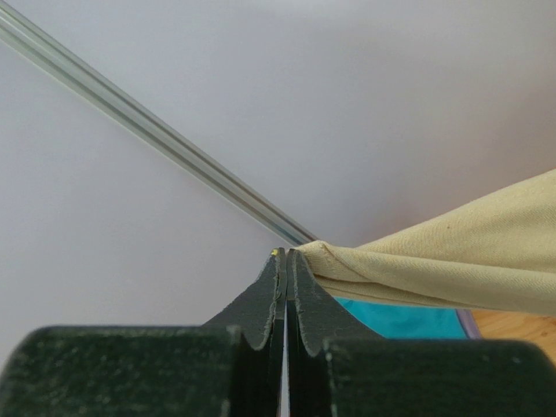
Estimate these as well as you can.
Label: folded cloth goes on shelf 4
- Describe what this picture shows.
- A dark gripper is at a piece of pale yellow cloth, with a teal item and a wooden-looking surface behind it and plain grey-white surfaces around.
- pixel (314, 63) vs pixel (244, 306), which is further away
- pixel (314, 63)
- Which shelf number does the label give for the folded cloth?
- Shelf 4
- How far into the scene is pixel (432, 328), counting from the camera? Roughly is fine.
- Somewhere near 21 inches.
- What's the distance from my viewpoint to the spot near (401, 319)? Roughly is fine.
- It's roughly 22 inches from the lens.
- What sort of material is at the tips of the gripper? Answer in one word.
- Fabric
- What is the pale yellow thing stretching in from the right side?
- It is a piece of cream or pale yellow cloth.
